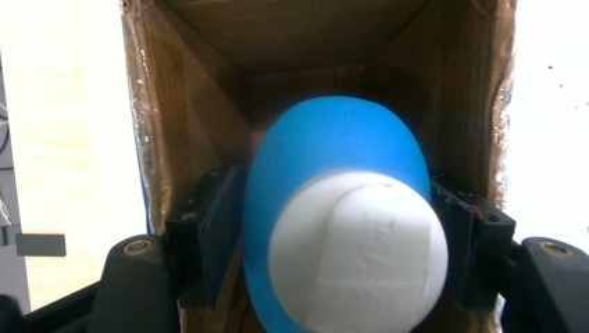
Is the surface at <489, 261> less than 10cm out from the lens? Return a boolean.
true
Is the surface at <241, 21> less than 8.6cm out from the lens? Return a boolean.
false
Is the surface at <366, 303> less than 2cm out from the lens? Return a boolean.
false
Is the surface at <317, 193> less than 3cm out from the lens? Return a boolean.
false
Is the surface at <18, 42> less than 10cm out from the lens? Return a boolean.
false
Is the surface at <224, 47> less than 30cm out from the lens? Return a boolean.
true
